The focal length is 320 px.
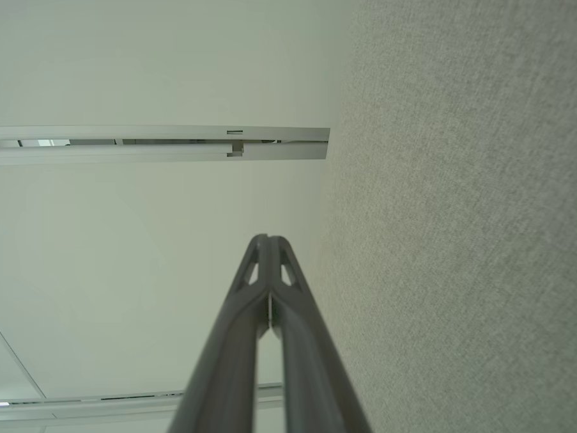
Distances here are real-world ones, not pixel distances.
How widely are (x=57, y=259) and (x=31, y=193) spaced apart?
0.449 feet

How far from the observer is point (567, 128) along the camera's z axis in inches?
5.31

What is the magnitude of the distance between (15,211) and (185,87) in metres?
0.365

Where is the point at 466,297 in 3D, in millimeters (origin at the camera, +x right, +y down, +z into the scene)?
(103, 47, 193)

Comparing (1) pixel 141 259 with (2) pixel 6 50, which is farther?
(1) pixel 141 259

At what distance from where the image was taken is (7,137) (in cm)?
42.7

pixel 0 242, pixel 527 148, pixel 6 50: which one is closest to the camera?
pixel 527 148

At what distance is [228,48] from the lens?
425mm

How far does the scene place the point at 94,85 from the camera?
1.367ft

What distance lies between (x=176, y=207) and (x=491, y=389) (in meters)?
0.475

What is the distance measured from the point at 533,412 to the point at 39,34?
1.951 ft

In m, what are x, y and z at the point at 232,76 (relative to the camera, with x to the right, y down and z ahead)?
(-0.080, -0.199, 0.443)

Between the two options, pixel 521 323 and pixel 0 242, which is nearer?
pixel 521 323

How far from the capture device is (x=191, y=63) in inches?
16.74

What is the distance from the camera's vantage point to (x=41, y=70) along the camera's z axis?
1.295 feet

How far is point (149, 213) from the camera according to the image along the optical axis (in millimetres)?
526

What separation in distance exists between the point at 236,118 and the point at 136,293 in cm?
40.3

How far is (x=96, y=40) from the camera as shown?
391mm

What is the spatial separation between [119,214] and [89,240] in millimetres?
84

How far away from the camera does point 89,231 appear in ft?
1.724

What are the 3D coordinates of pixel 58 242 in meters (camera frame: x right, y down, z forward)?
(-0.414, 0.047, 0.527)

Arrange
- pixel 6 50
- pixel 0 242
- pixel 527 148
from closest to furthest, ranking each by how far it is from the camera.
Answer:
pixel 527 148 < pixel 6 50 < pixel 0 242

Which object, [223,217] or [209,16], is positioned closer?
[209,16]
